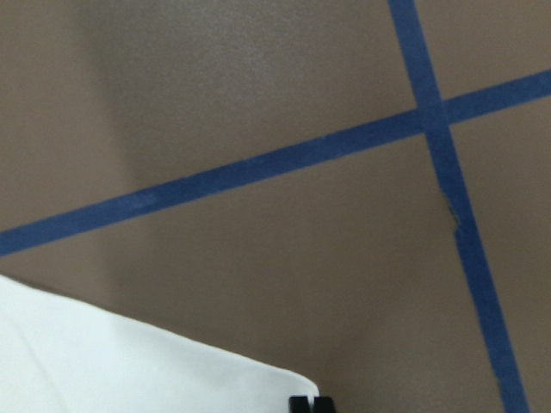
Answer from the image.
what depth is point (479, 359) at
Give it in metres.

around 0.163 metres

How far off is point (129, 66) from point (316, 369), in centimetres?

around 14.7 centimetres

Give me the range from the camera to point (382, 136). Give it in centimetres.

around 16.2 centimetres

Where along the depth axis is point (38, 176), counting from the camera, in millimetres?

around 166 millimetres

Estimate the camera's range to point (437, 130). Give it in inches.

around 6.3 inches

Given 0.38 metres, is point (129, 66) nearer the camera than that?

yes

